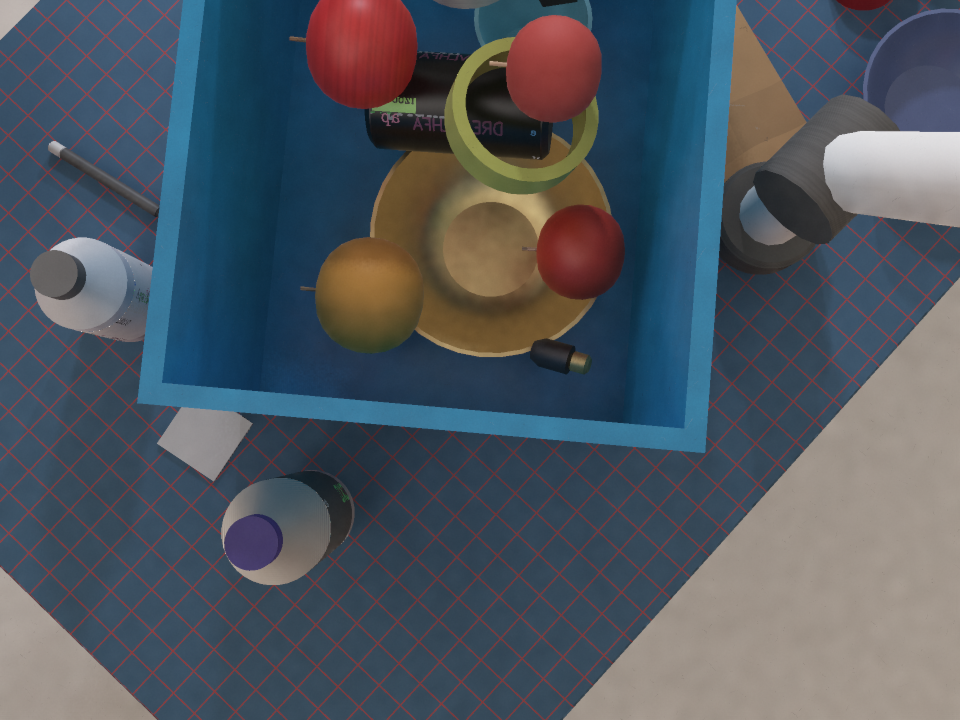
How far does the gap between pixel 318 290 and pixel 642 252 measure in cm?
23.9

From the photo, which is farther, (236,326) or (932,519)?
(932,519)

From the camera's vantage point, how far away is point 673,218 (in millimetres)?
574

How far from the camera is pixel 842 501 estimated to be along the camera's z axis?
1365 mm

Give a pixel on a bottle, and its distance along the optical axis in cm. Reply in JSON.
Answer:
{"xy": [286, 525], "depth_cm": 54.6}

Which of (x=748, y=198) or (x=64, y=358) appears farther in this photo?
(x=64, y=358)

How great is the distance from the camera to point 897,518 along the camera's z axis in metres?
1.363

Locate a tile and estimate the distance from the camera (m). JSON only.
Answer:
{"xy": [205, 438], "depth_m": 0.708}

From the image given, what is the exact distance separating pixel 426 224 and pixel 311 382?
0.148 metres

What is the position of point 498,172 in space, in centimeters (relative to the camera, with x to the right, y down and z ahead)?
(1.1, -11.1, 55.6)

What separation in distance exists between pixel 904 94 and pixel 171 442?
62.4 centimetres

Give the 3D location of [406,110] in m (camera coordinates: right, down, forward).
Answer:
(-0.048, -0.163, 0.610)

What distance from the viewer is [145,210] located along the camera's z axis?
71.8 centimetres

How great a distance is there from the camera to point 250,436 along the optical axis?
0.712 metres

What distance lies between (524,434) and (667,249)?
0.171 metres

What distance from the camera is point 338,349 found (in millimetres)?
713

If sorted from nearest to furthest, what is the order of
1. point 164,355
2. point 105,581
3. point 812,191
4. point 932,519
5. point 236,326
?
point 164,355
point 812,191
point 236,326
point 105,581
point 932,519

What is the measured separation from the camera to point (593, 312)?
2.346 ft

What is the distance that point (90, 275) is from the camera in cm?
60.7
